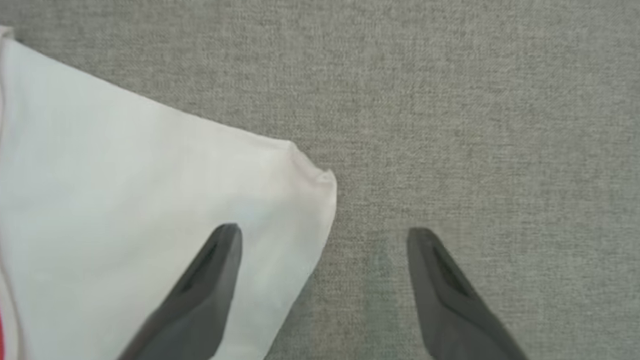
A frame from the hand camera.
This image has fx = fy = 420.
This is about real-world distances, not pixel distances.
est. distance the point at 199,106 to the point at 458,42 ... 9.7 cm
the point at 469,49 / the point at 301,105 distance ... 6.6 cm
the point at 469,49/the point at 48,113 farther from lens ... The point at 469,49
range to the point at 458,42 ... 15.7 cm
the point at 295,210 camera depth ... 13.6 cm
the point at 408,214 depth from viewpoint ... 14.9 cm
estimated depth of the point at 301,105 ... 14.7 cm
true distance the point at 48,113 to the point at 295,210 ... 8.4 cm
